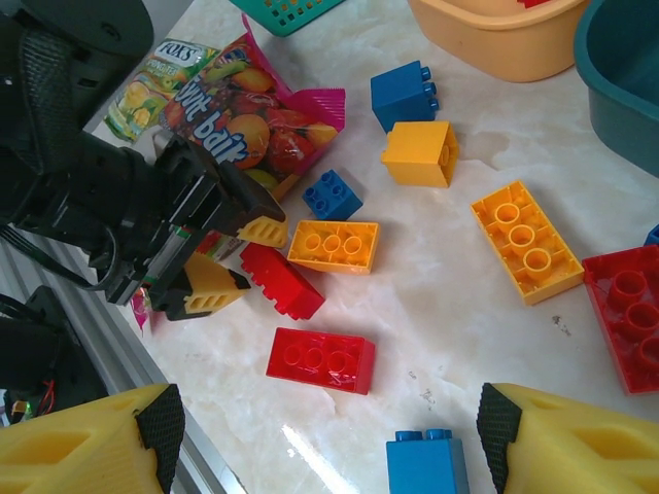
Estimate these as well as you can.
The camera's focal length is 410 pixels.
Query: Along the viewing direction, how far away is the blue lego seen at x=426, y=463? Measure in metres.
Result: 0.189 metres.
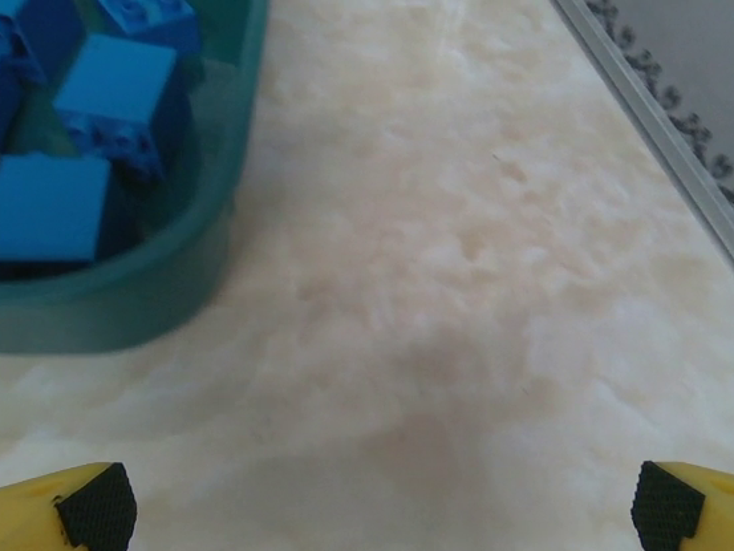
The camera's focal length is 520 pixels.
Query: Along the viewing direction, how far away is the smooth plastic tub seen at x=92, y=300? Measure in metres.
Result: 0.126 metres.
